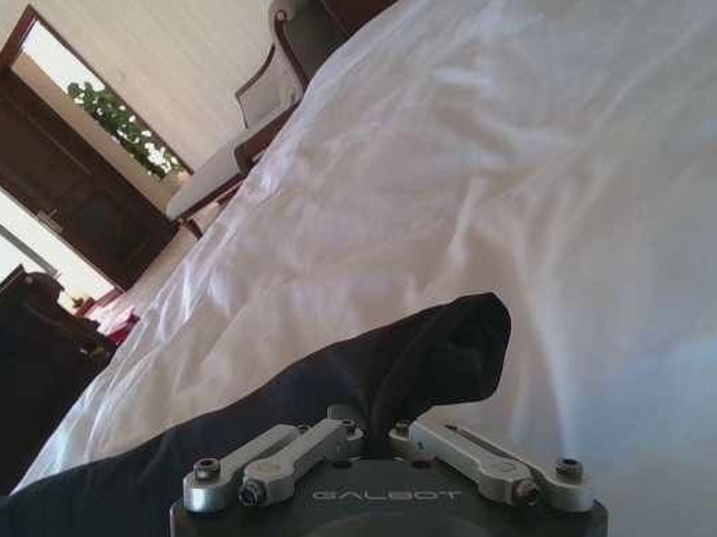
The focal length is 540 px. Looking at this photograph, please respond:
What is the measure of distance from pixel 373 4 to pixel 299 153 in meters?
2.411

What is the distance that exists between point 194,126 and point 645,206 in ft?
15.144

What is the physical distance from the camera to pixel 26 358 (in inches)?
129.63

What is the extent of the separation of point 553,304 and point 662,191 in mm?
82

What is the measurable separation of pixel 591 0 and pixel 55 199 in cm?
507.9

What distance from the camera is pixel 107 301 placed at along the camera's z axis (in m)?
5.163

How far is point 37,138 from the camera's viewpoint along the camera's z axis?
4749mm

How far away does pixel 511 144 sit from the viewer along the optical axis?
0.499 m

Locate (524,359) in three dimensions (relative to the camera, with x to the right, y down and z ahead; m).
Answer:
(0.087, 0.048, 0.285)

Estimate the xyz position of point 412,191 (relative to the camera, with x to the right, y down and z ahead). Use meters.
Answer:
(0.054, -0.077, 0.552)

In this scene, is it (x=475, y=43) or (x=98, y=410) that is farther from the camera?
(x=475, y=43)

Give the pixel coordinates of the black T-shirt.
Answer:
(445, 355)

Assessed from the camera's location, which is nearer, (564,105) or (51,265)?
(564,105)

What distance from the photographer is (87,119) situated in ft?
16.910

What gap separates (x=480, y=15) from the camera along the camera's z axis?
79.9 cm

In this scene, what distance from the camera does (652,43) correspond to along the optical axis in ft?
1.475

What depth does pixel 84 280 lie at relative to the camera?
16.661 ft

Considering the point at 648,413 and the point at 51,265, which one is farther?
the point at 51,265
